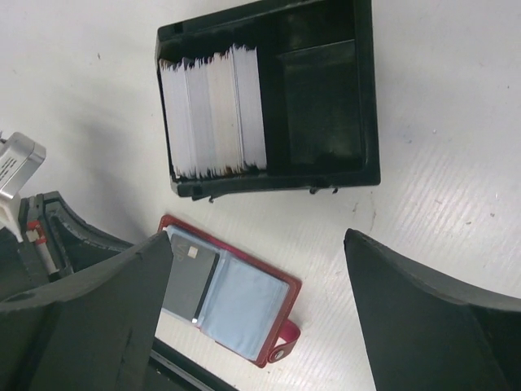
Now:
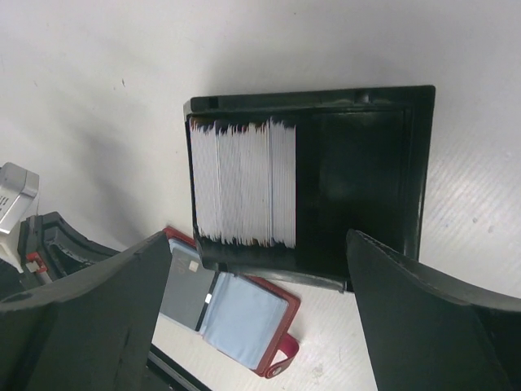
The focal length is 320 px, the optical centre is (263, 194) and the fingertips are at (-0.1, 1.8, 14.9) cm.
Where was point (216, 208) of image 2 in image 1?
[189, 143]
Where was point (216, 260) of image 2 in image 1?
[191, 185]
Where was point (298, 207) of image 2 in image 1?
[266, 127]
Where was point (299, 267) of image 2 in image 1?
[271, 175]
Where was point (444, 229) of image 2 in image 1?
[405, 145]
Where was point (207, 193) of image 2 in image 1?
[179, 128]
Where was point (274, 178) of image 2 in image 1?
[241, 100]
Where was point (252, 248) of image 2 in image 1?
[226, 175]
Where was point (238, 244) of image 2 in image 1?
[212, 176]
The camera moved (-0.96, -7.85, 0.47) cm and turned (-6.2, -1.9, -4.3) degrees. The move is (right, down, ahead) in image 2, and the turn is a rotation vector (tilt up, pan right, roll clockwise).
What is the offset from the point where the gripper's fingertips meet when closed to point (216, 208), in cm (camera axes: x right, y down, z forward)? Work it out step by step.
Match in image 1: (189, 143)
Lens distortion: small
Without the rotation = (189, 143) rotated by (6.2, 1.9, 4.3) degrees = (204, 102)
Parallax in y = 102 - 208 = -106 px
Pixels from centre = 102 - 194 = -92 px
Depth = (focal length × move down - pixels from centre × move ahead) / parallax = (320 × (-7.85) - (-92) × 0.47) / (-106) = (-2512 - (-43.24)) / (-106) = -2468.76 / (-106) = 23.3 cm
Right of the camera = (x - centre x) × depth / focal length = (216 - 263) × 23.3 / 320 = -3.4 cm
Down from the camera = (y - centre y) × depth / focal length = (208 - 194) × 23.3 / 320 = 1.0 cm
From the fingertips = (right, down, depth) - fingertips = (-3.4, 1.0, 23.3) - (-0.1, 1.8, 14.9) = (-3.3, -0.8, 8.4) cm
Is that point where the fingertips would close? no
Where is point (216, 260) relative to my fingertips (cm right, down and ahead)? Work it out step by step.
Match in image 1: (191, 185)
Lens distortion: small
Without the rotation = (191, 185) rotated by (6.2, 1.9, 4.3) degrees = (204, 145)
Parallax in y = 145 - 260 = -115 px
Pixels from centre = 145 - 194 = -49 px
Depth = (focal length × move down - pixels from centre × move ahead) / parallax = (320 × (-7.85) - (-49) × 0.47) / (-115) = (-2512 - (-23.03)) / (-115) = -2488.97 / (-115) = 21.6 cm
Right of the camera = (x - centre x) × depth / focal length = (216 - 263) × 21.6 / 320 = -3.2 cm
Down from the camera = (y - centre y) × depth / focal length = (260 - 194) × 21.6 / 320 = 4.5 cm
From the fingertips = (right, down, depth) - fingertips = (-3.2, 4.5, 21.6) - (-0.1, 1.8, 14.9) = (-3.1, 2.7, 6.7) cm
Is that point where the fingertips would close? no
